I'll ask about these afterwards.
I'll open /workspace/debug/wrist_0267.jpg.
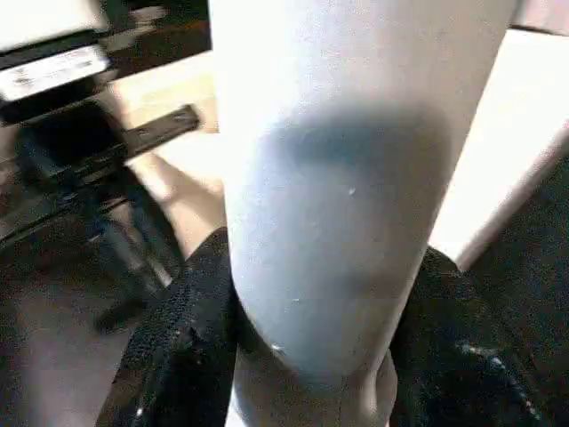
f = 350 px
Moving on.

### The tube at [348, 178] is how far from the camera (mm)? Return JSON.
{"answer_mm": 53}

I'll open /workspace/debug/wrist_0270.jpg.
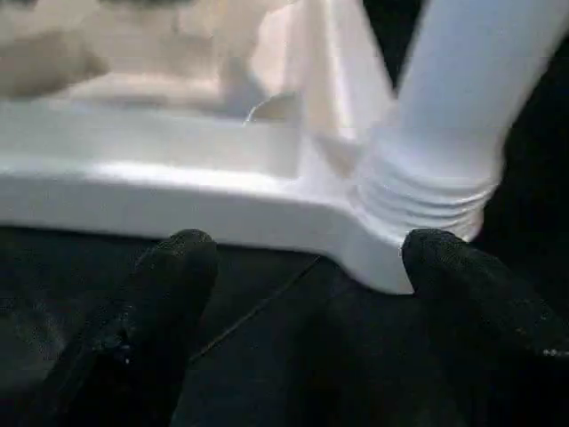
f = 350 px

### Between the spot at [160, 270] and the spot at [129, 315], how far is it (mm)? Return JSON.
{"answer_mm": 13}

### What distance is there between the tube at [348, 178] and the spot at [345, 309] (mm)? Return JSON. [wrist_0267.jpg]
{"answer_mm": 27}

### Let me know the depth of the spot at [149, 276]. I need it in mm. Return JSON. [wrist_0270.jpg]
{"answer_mm": 76}

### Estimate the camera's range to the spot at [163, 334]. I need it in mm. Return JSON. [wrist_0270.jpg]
{"answer_mm": 70}

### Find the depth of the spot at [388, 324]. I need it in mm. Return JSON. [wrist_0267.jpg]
{"answer_mm": 73}

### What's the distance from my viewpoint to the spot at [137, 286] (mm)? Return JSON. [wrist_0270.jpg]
{"answer_mm": 73}

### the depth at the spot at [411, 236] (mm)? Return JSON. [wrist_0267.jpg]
{"answer_mm": 62}

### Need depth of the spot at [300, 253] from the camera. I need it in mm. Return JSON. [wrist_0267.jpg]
{"answer_mm": 61}

